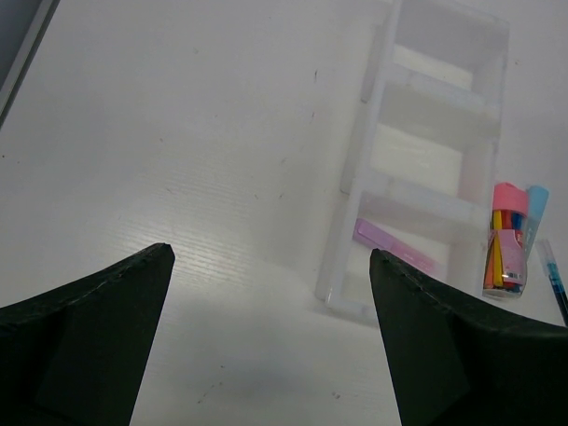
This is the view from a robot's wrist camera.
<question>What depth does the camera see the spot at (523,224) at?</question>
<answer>413 millimeters.</answer>
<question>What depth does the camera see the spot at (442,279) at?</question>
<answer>409 millimeters.</answer>
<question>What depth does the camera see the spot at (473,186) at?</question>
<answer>423 millimeters.</answer>
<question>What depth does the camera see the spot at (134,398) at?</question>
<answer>118 millimeters.</answer>
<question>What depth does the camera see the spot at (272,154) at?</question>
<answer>408 millimeters.</answer>
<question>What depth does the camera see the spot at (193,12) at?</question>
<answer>428 millimeters.</answer>
